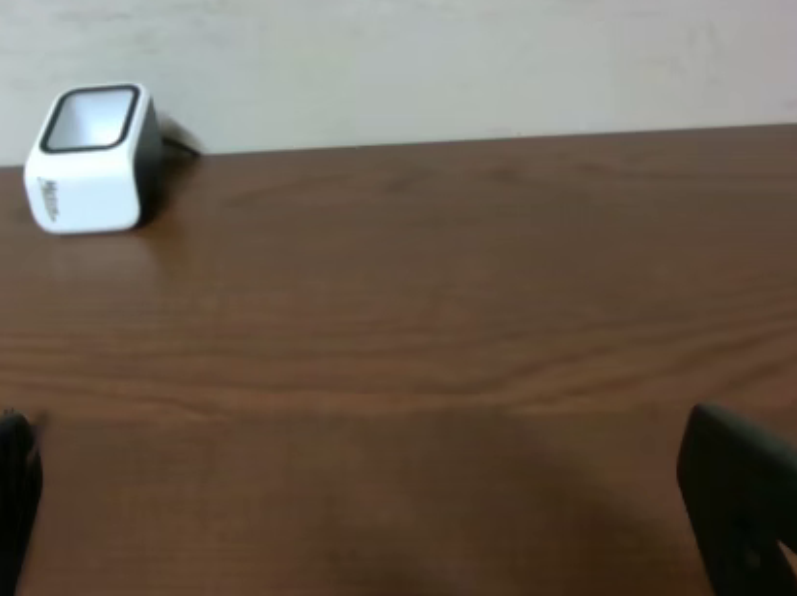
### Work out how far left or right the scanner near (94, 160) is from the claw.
About 7.5 in to the left.

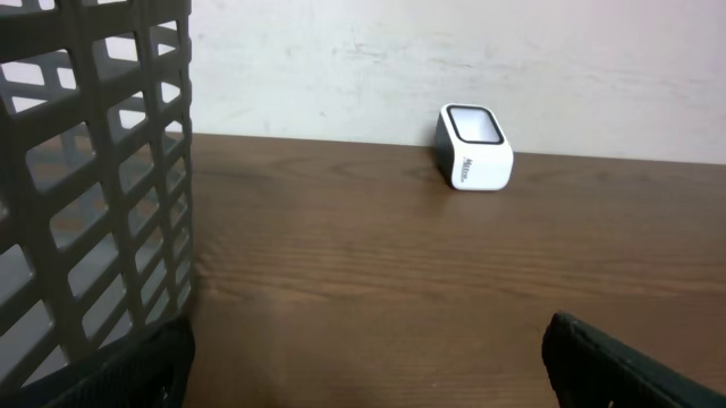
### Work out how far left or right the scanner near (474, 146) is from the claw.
About 5.6 in to the right.

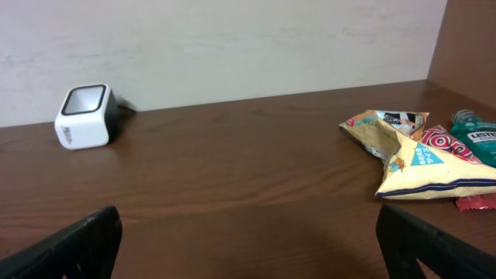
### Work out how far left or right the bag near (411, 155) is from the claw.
About 7.3 in to the right.

